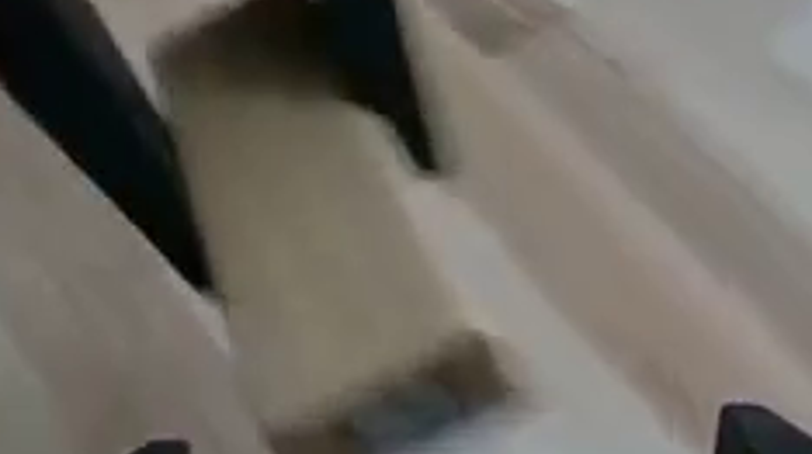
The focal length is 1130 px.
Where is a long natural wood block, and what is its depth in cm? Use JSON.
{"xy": [366, 351], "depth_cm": 11.7}
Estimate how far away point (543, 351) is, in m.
0.309
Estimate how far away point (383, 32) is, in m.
0.138
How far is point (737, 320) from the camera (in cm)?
31.8
